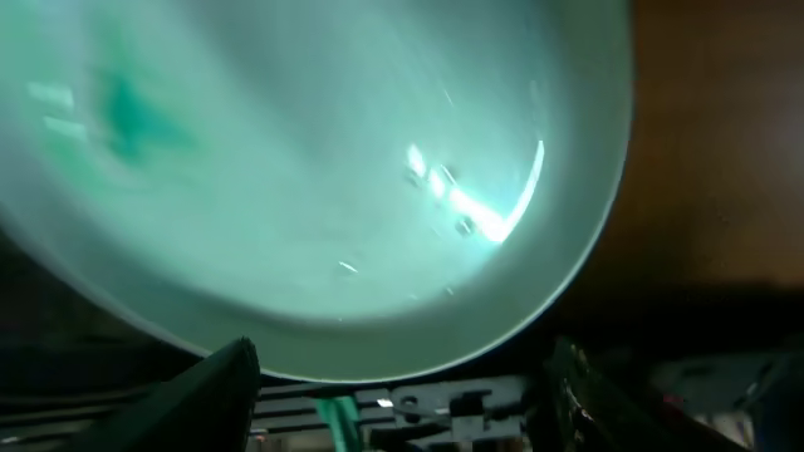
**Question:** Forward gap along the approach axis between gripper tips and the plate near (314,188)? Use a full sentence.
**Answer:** Looking down the gripper's axis, the fingertips are behind the plate near (314,188) by 6.2 cm.

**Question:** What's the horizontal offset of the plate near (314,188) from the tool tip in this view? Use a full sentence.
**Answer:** The side offset from the fingertips to the plate near (314,188) works out to 2.9 cm left.

